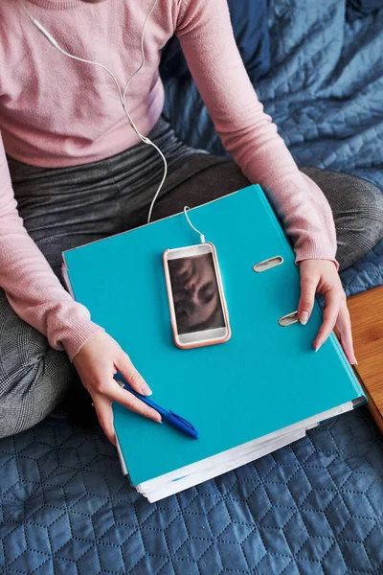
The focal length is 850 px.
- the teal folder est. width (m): 0.290
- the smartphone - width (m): 0.074
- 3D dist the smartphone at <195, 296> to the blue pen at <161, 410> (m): 0.159
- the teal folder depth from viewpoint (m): 1.095
